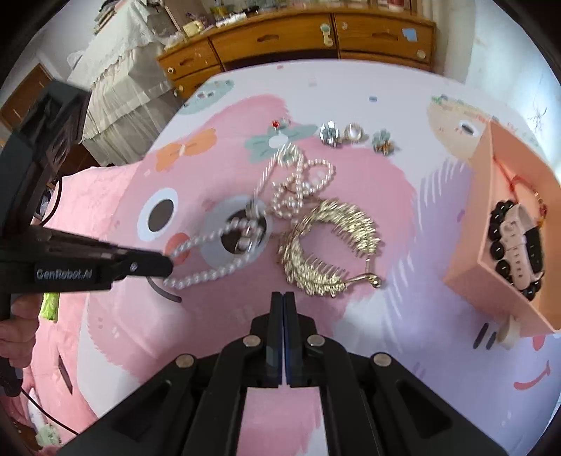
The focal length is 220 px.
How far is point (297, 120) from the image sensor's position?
21.6 centimetres

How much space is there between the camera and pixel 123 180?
0.503 metres

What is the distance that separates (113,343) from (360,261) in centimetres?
27.1

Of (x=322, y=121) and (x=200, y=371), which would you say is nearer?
(x=200, y=371)

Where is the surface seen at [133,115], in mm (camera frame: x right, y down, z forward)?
(-911, -778, 917)

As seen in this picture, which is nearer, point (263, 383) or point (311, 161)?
point (263, 383)

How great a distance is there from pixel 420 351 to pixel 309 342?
9.6cm

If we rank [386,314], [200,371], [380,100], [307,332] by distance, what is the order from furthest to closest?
1. [380,100]
2. [386,314]
3. [307,332]
4. [200,371]

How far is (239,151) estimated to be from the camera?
0.714 ft

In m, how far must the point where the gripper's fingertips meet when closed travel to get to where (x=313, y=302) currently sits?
0.025

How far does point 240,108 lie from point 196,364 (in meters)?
0.304

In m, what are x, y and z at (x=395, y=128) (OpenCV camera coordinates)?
(0.121, -0.120, 0.181)

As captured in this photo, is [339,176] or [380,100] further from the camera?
[380,100]

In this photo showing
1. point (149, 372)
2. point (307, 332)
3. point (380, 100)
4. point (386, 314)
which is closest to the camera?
point (307, 332)

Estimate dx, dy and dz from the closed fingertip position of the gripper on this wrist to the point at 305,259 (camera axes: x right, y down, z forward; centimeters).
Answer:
(1.6, -2.3, 2.5)

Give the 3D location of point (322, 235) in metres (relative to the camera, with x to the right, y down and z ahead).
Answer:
(0.031, -0.004, 0.158)

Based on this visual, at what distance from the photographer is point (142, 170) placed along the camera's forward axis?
26.7 centimetres

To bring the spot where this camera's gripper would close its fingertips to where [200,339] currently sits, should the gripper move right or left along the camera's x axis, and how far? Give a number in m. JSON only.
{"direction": "left", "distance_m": 0.066}

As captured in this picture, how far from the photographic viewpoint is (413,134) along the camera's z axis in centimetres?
17.3

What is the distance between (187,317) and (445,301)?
7.94 inches

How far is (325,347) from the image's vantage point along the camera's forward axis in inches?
2.80

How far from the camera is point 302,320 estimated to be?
9.3cm

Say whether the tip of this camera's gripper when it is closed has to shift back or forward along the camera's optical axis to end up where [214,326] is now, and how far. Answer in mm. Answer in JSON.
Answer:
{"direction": "forward", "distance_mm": 22}

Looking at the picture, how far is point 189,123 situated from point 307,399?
37.4 centimetres

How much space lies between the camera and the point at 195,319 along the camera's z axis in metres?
0.157

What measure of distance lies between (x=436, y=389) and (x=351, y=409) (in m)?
0.118

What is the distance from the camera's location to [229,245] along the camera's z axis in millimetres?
175
